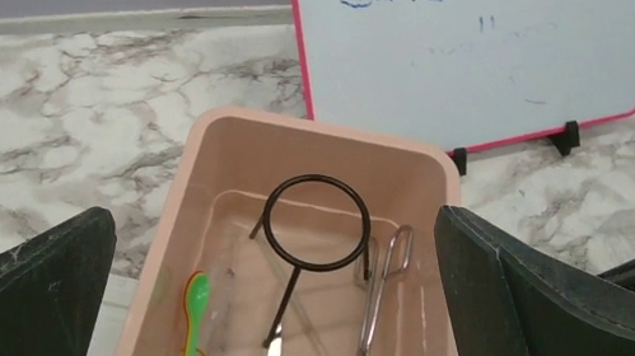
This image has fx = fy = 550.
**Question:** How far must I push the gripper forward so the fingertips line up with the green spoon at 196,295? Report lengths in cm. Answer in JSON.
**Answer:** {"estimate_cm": 10.4}

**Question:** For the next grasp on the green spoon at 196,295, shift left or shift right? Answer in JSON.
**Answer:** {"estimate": "left"}

